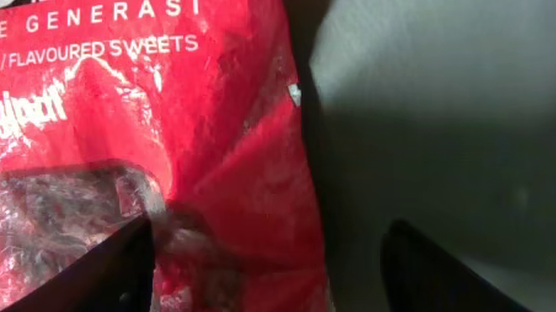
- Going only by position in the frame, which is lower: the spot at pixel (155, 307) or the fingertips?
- the spot at pixel (155, 307)
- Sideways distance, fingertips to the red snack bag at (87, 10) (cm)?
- 3.7 cm to the left
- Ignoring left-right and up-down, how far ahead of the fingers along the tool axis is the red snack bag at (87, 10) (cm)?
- 1.3 cm
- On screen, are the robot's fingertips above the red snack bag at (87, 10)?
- no
